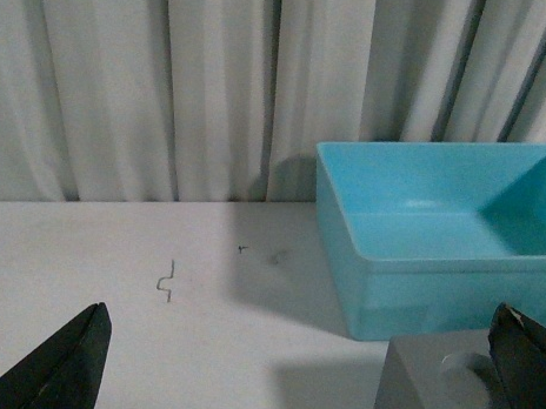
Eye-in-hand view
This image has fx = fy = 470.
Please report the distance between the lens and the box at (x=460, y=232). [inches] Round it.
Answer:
24 inches
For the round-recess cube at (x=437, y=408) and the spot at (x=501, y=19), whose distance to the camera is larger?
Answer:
The spot at (x=501, y=19)
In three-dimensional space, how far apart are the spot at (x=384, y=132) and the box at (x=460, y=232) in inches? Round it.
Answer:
6 inches
